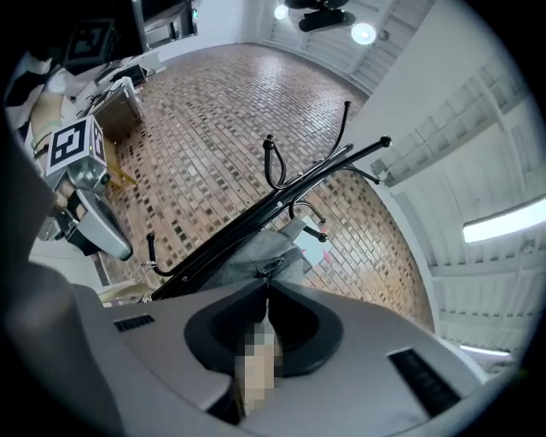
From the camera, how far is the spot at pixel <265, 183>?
I'd say 0.87 m.
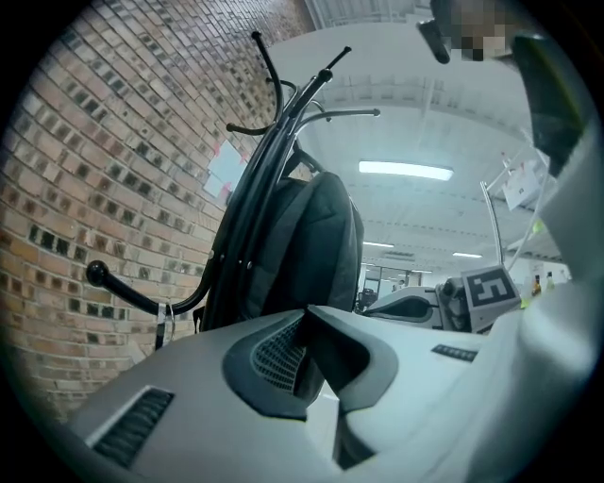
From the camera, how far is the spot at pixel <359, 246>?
I'd say 0.21 m.
